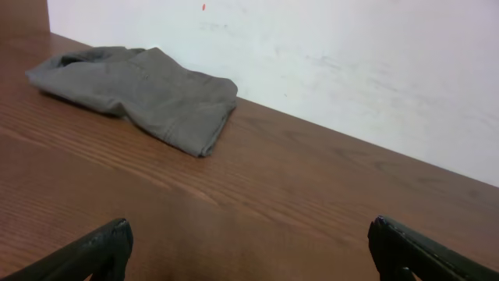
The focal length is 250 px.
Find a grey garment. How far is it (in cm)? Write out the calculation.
Position in the image: (129, 83)
Endpoints: (65, 54), (224, 123)
Apparent size = sqrt((224 - 65)**2 + (123 - 54)**2) = 173 px
Real size ~ 30.9 cm
Distance = focal length * real size / apparent size = 250 * 30.9 / 173 = 44.7 cm
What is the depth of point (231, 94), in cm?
49.9
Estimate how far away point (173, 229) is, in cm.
27.1
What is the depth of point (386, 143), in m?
0.621
